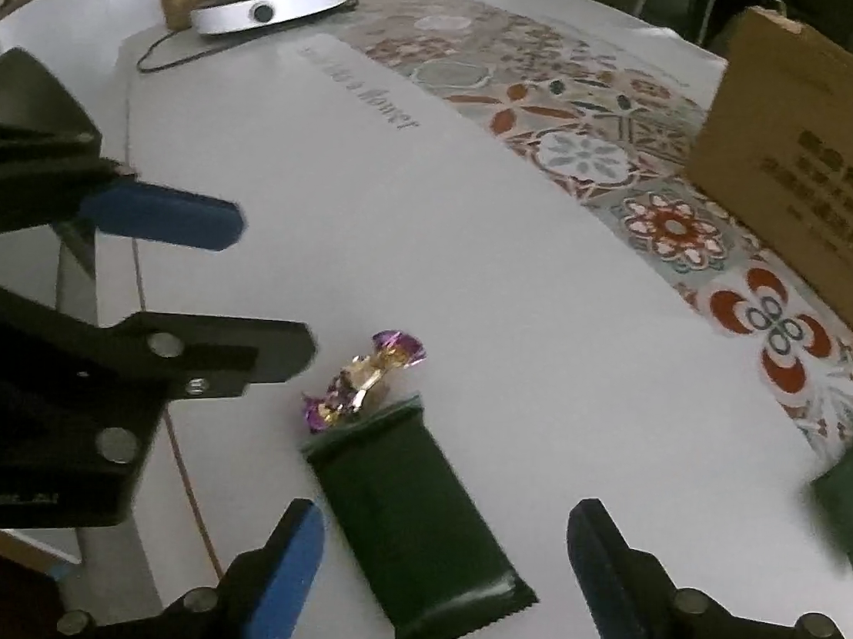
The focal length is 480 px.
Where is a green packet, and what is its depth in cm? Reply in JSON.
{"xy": [440, 576], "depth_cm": 15.4}
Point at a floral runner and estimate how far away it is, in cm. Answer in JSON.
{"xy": [607, 124], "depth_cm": 34.6}
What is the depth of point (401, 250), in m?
0.25
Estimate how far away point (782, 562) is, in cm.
16.0
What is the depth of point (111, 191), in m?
0.11
